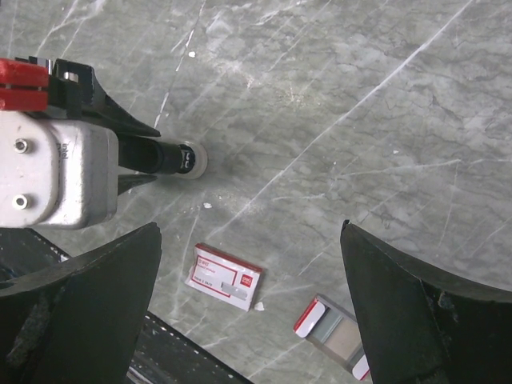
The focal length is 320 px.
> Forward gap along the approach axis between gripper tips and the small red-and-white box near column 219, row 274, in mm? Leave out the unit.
45
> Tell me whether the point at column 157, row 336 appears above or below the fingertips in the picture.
below
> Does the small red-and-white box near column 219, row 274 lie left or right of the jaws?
left
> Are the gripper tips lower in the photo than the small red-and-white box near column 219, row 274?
no
